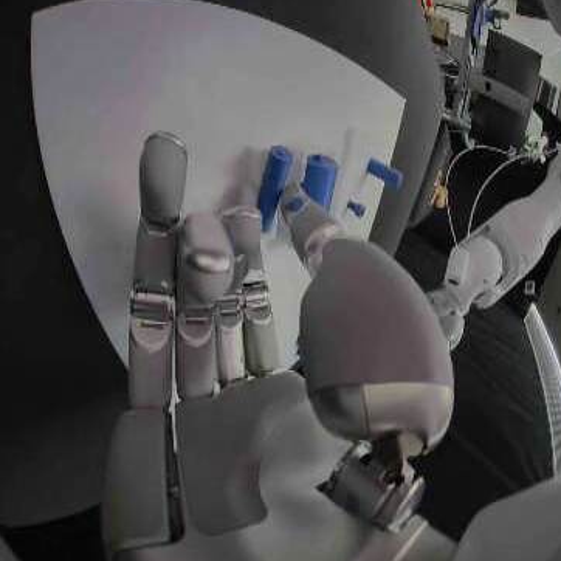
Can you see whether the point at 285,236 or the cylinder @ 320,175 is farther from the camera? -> The point at 285,236 is farther.
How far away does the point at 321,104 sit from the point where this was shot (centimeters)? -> That's 13.9 cm.
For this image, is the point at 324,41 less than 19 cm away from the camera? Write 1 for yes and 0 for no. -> 1
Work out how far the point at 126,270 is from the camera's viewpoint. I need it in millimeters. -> Maybe 103 mm.
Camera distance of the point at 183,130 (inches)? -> It's roughly 3.5 in from the lens.
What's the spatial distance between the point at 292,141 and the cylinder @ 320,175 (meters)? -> approx 0.030 m
